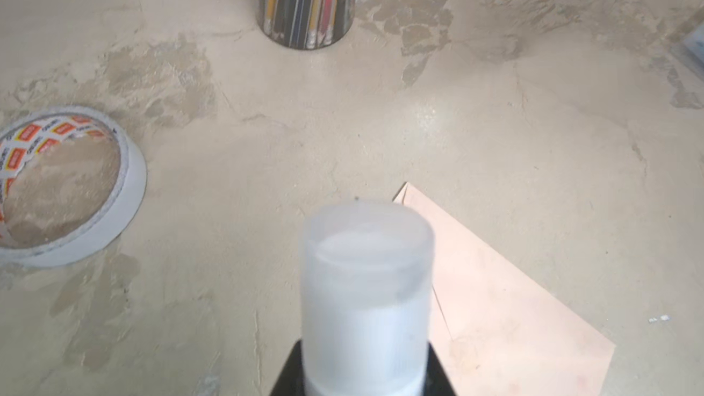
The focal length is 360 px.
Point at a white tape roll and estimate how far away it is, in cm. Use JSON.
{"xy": [49, 127], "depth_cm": 23.3}
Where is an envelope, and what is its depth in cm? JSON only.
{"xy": [522, 355], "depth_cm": 21.8}
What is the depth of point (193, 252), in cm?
22.5
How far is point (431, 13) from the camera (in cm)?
33.0
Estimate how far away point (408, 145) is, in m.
0.27
